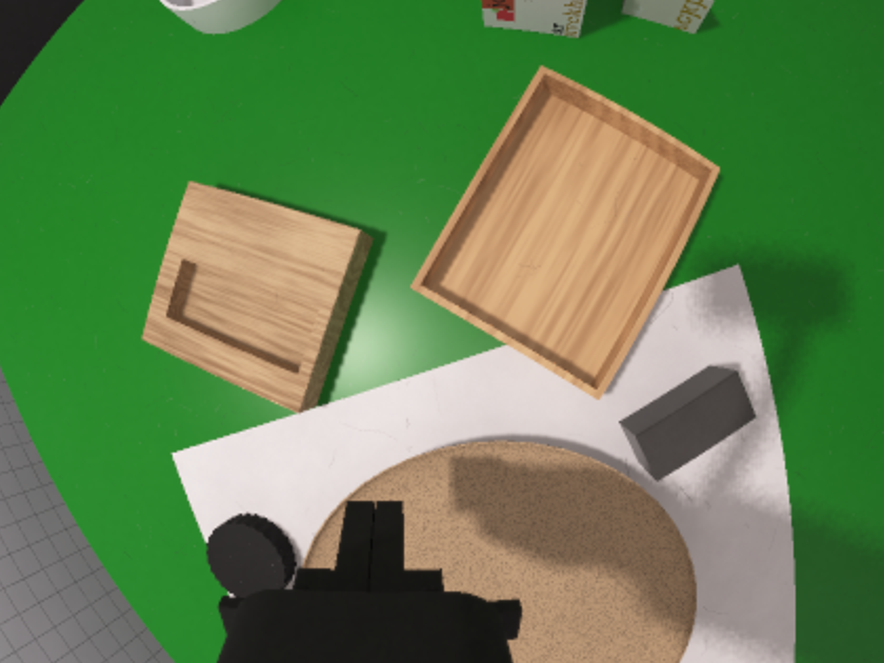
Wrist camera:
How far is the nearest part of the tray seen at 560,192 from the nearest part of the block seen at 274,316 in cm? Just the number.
3
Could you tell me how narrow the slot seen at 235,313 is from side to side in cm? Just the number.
3
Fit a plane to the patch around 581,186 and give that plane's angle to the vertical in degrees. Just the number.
90
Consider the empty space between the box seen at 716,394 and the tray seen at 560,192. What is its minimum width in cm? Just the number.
2
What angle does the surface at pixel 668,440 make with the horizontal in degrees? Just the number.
0
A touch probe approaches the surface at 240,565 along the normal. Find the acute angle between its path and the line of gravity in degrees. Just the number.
0
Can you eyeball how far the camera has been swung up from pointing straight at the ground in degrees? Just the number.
7
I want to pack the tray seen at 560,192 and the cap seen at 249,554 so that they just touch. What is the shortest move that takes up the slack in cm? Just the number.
16
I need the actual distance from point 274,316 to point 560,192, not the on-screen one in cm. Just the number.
17
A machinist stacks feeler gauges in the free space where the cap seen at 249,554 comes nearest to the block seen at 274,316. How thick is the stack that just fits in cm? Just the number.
8
